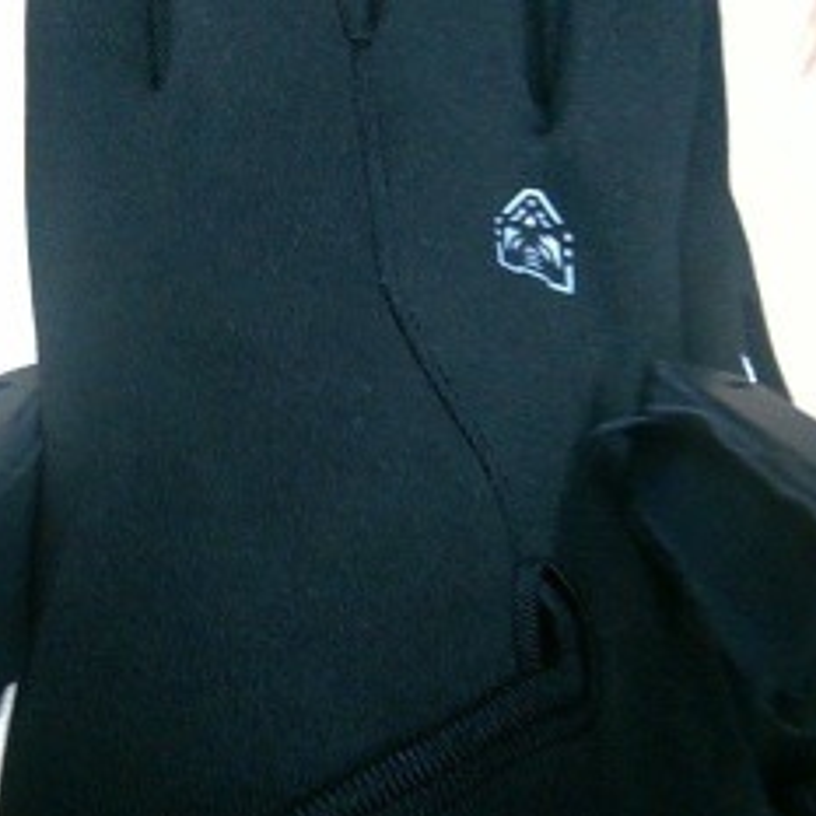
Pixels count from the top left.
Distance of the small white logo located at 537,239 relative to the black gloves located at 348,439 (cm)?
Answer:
3.7 cm
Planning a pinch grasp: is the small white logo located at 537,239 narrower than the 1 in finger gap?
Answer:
yes
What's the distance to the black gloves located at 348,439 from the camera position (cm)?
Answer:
8.7 cm
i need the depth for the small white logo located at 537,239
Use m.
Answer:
0.098 m
